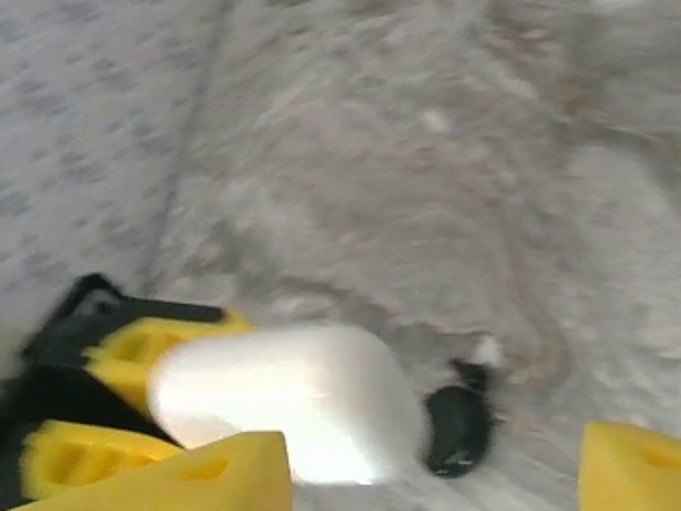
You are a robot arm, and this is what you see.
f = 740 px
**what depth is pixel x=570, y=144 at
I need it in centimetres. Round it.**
41

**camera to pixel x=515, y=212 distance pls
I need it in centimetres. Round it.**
43

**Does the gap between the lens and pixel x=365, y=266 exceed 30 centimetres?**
yep

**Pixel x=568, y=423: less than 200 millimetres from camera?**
nope

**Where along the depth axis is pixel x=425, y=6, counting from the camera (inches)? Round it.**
22

